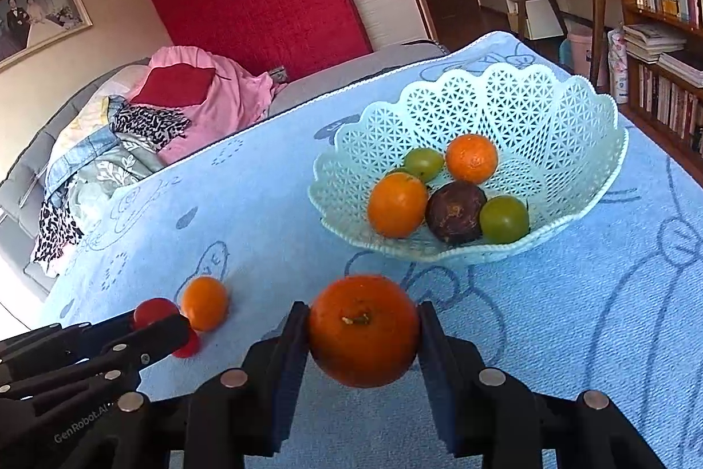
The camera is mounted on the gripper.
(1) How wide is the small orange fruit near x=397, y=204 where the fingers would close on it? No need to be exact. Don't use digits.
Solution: four centimetres
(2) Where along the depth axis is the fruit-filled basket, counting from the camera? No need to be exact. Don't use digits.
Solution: twenty-three centimetres
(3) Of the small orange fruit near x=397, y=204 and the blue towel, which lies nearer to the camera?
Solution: the blue towel
